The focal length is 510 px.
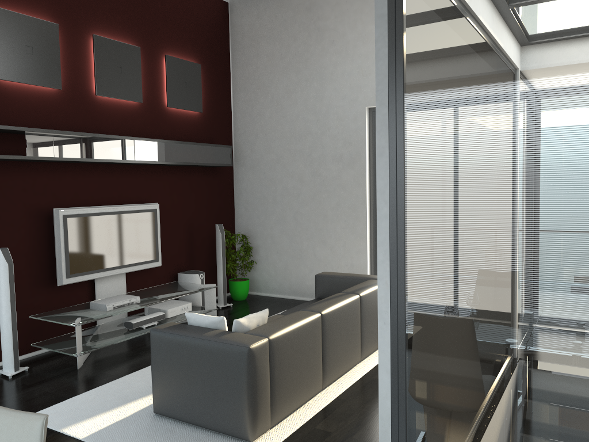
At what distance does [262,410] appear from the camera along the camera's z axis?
3.37 meters

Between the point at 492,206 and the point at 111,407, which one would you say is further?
the point at 111,407

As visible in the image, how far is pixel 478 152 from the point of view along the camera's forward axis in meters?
1.75

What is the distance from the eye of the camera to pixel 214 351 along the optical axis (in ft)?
11.1

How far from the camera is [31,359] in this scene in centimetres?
511

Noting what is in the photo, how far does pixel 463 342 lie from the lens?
1.82 metres

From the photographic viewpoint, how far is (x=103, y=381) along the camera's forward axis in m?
4.47

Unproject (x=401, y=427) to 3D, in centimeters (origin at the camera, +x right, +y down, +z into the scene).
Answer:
(41, 79, 196)

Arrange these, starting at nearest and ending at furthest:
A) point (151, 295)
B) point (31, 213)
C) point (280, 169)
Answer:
point (31, 213)
point (151, 295)
point (280, 169)

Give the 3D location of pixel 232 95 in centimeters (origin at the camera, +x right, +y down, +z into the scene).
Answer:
(-97, -194, 792)

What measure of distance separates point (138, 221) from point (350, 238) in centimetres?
280

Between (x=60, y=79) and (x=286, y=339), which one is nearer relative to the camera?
(x=286, y=339)

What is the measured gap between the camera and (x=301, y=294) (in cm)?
752

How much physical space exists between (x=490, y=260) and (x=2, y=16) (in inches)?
201

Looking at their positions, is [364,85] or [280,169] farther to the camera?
[280,169]

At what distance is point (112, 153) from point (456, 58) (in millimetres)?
4702

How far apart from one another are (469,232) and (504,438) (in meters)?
0.72

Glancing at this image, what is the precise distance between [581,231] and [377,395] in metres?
2.81

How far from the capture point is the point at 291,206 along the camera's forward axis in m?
7.50

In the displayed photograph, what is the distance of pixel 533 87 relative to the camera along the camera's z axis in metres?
1.64

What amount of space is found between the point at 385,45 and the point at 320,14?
18.4 feet

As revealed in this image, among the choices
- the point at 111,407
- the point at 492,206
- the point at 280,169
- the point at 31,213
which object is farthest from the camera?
the point at 280,169

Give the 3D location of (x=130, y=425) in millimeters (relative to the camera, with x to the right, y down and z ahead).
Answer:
(-1159, 1449, 3614)
